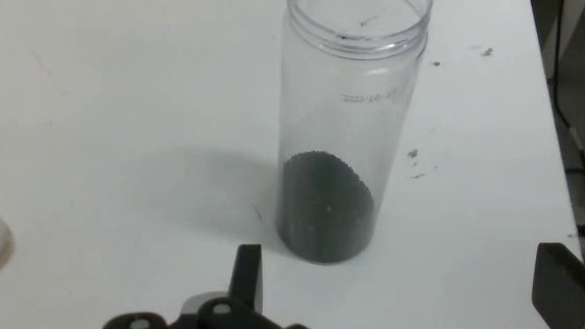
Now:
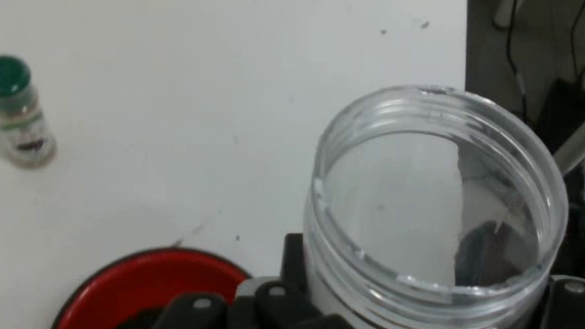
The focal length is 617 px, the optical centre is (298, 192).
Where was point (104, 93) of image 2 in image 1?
[82, 167]
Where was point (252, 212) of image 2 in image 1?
[288, 311]
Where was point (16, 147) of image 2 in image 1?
out of view
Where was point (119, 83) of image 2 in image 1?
[101, 153]
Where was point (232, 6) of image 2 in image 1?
[243, 51]
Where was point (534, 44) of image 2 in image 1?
[582, 96]
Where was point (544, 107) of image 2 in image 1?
out of view
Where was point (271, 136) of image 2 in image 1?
hidden
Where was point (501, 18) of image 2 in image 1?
hidden
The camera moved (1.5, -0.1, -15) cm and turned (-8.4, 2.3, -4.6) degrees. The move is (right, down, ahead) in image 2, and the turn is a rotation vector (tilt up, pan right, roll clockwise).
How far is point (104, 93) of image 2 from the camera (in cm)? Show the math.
In image 1: (82, 167)
Lens distortion: small
With the camera's turn undone = (82, 167) rotated by (8.4, -2.3, 4.6) degrees = (56, 55)
Disparity in x = 56 - 104 = -48 px
Pixels from centre = 56 - 298 = -242 px
Depth = (focal length * move right - pixels from centre * move ahead) / disparity = (617 * 1.5 - (-242) * (-15)) / (-48) = (925.5 - 3630) / (-48) = -2704.5 / (-48) = 56.3 cm
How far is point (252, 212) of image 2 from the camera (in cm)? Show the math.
In image 1: (288, 311)
Lens distortion: small
With the camera's turn undone = (288, 311) rotated by (8.4, -2.3, 4.6) degrees = (258, 217)
Disparity in x = 258 - 252 = 6 px, too small to triangulate
Depth: about 52.2 cm
